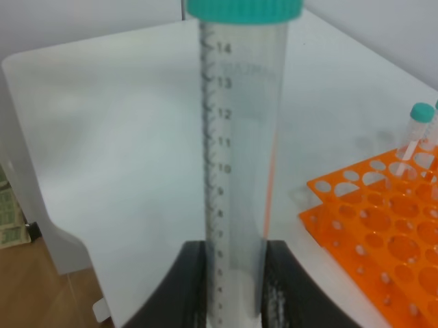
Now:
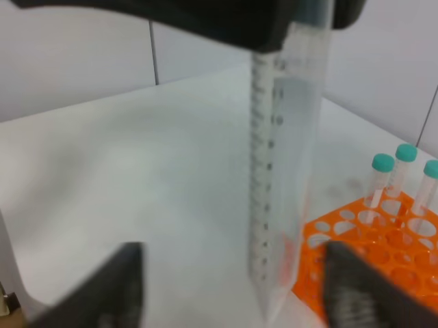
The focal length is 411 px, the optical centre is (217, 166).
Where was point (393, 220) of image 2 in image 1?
[423, 174]
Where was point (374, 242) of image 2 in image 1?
[403, 194]
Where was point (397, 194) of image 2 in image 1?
[432, 147]
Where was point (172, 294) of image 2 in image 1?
[194, 232]
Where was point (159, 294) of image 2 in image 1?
[180, 232]
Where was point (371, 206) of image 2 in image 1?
[404, 157]
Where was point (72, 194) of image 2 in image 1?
[96, 128]
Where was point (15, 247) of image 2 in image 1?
[40, 177]
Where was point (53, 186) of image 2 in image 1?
[77, 120]
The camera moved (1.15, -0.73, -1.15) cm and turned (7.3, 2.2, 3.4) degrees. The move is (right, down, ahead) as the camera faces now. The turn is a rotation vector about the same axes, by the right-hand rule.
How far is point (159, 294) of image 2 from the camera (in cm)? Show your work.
In image 1: (180, 232)
Lens distortion: small
Corrected for the turn = (180, 232) rotated by (-7.3, -2.2, -3.4) degrees = (168, 290)
Disparity in x = 168 - 159 = 9 px, too small to triangulate
Depth: about 43.1 cm
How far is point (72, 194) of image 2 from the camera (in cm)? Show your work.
In image 1: (96, 128)
Lens distortion: small
Corrected for the turn = (96, 128) rotated by (-7.3, -2.2, -3.4) degrees = (78, 188)
Disparity in x = 78 - 72 = 6 px, too small to triangulate
Depth: about 56.0 cm
